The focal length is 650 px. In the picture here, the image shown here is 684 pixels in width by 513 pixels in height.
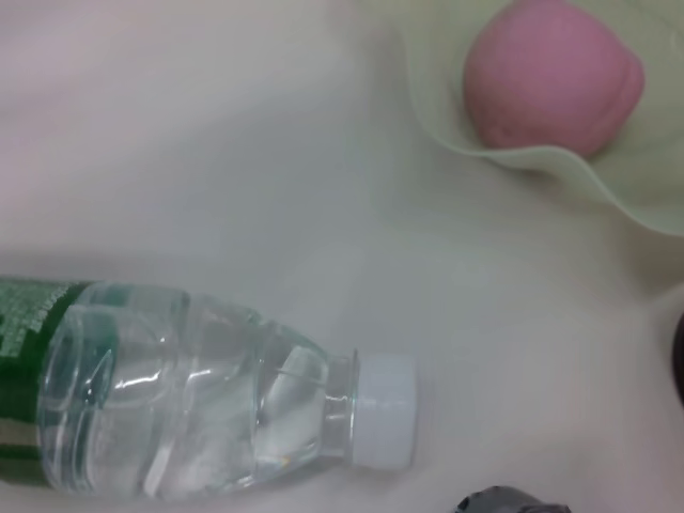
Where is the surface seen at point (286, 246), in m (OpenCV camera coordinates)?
(-0.024, -0.005, 0.248)

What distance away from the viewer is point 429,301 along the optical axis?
0.774 ft

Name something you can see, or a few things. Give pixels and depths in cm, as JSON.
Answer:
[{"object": "peach", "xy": [554, 75], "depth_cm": 22.2}]

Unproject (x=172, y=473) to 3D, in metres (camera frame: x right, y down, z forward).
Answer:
(-0.048, 0.058, 0.176)

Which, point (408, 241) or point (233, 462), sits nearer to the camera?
point (233, 462)

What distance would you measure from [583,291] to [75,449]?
6.85 inches

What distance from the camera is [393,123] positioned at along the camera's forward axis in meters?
0.276

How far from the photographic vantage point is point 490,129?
0.799ft

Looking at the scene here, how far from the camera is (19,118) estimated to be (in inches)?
11.06

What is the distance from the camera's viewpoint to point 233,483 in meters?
0.183

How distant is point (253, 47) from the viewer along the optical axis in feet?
0.980

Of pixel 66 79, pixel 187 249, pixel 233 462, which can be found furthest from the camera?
pixel 66 79

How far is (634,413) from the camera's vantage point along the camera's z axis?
215mm

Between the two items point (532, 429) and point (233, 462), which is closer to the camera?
point (233, 462)

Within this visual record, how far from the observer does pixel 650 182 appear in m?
0.252

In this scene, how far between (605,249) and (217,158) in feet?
0.516

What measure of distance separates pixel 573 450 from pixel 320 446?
85mm

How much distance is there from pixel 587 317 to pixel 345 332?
0.282 ft
